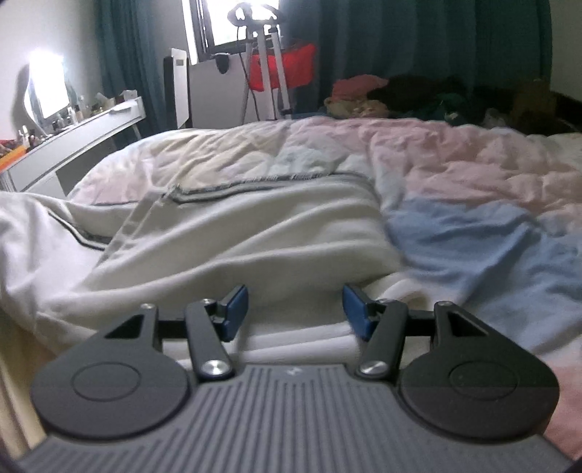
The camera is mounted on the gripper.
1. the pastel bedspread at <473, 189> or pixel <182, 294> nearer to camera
Pixel <182, 294>.
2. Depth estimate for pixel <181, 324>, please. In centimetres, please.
8.4 centimetres.
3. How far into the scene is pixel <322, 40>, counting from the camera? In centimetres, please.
118.3 centimetres.
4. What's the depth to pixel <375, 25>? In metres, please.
1.082 metres.
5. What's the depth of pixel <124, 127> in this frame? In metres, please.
1.387 metres.
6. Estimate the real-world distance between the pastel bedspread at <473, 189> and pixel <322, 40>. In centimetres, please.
128.7 centimetres.
